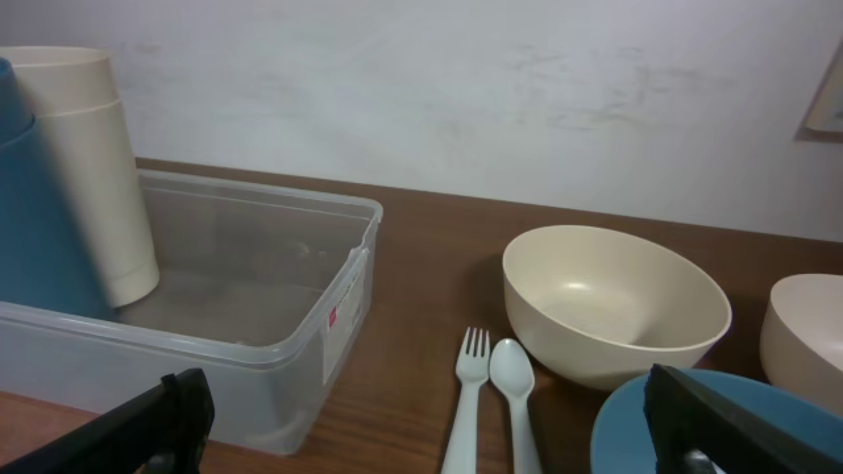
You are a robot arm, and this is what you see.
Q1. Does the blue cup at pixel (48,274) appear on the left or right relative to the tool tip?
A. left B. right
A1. A. left

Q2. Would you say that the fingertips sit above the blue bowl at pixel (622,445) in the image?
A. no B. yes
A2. B. yes

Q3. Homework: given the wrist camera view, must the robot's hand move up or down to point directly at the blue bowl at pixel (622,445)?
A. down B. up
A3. A. down

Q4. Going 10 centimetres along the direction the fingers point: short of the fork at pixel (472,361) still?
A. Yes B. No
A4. A. Yes

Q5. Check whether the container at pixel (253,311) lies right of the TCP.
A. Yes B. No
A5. B. No

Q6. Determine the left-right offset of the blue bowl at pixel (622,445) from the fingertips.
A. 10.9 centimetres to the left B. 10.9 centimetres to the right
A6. B. 10.9 centimetres to the right

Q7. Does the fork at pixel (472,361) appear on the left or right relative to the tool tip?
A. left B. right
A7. B. right

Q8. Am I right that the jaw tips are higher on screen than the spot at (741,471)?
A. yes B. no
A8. A. yes

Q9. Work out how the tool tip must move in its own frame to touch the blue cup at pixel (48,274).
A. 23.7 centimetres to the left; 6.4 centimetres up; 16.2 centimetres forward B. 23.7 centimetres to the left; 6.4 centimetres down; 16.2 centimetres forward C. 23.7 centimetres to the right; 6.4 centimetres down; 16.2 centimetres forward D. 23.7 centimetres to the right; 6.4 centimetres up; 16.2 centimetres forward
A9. B. 23.7 centimetres to the left; 6.4 centimetres down; 16.2 centimetres forward

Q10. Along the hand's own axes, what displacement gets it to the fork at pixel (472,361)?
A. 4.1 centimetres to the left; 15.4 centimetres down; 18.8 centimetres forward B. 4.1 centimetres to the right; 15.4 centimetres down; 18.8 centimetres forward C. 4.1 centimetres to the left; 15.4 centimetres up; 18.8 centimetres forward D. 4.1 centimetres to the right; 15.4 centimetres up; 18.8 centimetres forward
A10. B. 4.1 centimetres to the right; 15.4 centimetres down; 18.8 centimetres forward

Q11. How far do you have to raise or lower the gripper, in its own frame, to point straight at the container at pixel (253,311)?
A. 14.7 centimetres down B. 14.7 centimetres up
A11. A. 14.7 centimetres down

